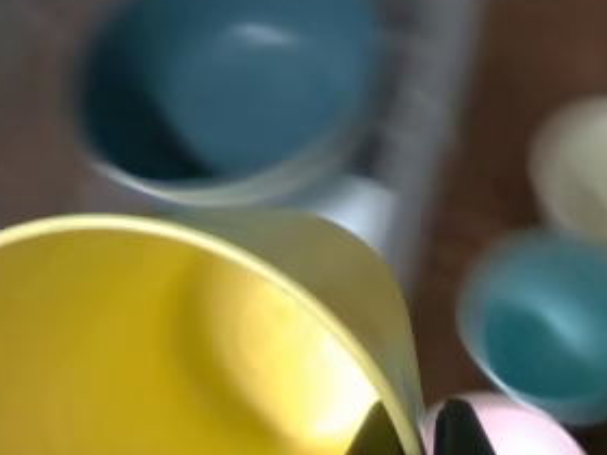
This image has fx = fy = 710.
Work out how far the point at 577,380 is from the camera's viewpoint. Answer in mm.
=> about 285 millimetres
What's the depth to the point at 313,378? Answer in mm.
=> about 164 millimetres
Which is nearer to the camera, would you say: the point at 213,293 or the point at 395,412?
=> the point at 395,412
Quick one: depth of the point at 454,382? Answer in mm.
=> about 365 millimetres
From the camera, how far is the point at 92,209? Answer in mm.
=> about 476 millimetres
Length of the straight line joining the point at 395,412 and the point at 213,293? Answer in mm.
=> about 90 millimetres
